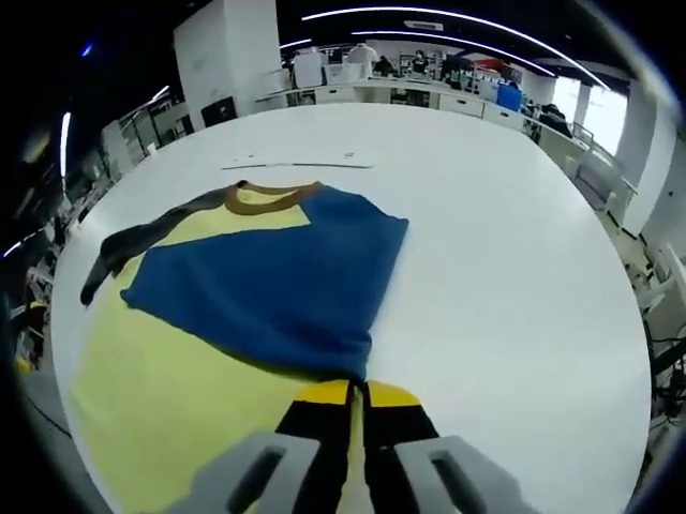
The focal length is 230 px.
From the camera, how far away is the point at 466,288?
16.2cm

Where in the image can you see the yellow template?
(150, 419)

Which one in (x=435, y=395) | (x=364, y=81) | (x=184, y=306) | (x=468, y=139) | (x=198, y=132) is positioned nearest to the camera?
(x=435, y=395)

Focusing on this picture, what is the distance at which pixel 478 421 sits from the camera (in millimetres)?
100

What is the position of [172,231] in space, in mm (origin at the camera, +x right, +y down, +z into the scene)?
(-228, -54, 214)

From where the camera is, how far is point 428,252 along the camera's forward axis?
0.187 m

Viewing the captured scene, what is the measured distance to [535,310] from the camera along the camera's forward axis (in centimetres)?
14.2

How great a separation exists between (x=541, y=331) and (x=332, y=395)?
6.52 inches

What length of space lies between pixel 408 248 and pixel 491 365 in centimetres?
11.7

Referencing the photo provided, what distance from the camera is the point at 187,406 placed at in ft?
0.346

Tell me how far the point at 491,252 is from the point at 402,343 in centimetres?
12.5

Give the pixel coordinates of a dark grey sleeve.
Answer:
(134, 244)

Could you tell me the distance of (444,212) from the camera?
8.65 inches

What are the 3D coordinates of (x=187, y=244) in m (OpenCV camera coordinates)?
(-0.175, -0.031, 0.190)

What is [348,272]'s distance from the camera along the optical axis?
0.155 meters

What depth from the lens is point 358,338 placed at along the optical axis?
0.421ft

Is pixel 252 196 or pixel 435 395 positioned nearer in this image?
pixel 435 395

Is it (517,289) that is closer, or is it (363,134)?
(517,289)

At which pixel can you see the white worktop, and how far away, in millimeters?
(504, 269), 170 millimeters

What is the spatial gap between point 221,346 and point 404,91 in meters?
4.763

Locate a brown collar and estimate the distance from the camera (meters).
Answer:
[267, 200], 0.232 meters
